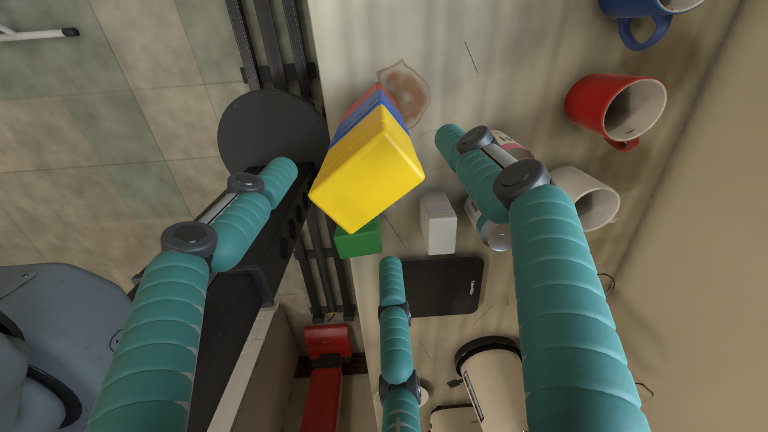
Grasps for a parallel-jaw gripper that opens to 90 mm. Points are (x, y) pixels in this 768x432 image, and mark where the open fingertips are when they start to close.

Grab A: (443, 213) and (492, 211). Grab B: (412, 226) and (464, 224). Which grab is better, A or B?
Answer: B

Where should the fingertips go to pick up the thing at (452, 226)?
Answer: [[418, 227], [458, 224]]

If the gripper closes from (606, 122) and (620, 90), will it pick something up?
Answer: No

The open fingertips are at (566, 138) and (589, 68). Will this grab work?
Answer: No

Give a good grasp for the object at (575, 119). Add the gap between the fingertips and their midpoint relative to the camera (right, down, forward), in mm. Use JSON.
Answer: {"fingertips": [[597, 138], [638, 71]], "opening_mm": 90, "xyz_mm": [320, -150, 395]}

